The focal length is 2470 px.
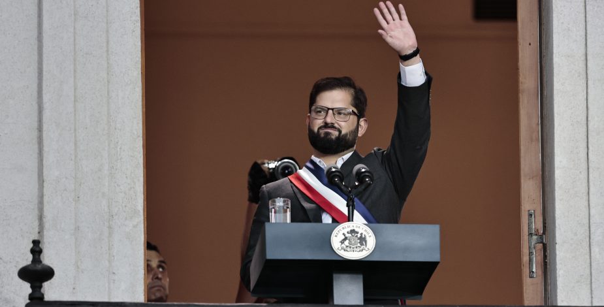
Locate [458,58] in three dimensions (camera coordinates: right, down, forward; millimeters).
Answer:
(1272, -771, 20062)

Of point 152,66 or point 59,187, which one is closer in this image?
point 59,187

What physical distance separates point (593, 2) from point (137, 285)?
262 cm

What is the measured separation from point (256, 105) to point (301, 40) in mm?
640

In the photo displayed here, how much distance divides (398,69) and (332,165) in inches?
440

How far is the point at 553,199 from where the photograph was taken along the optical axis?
1166 centimetres

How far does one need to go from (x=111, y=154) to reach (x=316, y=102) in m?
1.52

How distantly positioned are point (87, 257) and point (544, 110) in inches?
93.3

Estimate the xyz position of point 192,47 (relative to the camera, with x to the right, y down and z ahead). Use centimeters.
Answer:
(-88, -86, 1994)

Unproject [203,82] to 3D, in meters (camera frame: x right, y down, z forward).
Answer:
(-0.79, -0.57, 19.92)

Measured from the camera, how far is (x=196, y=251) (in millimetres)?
19797

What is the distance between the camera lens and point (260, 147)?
19969 mm

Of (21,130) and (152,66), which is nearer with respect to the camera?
(21,130)

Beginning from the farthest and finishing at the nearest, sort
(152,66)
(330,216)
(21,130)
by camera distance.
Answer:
(152,66) > (21,130) > (330,216)

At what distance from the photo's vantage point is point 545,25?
12.1m

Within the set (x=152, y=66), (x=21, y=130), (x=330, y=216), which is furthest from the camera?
(x=152, y=66)

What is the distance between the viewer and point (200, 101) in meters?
19.9

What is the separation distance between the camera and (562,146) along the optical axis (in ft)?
38.4

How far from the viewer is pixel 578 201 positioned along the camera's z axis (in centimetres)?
1159

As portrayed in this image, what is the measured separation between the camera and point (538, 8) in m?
12.3

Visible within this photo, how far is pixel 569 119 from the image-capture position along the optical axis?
11.7 metres

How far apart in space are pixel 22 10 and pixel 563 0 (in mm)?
2609

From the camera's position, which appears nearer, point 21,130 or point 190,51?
point 21,130
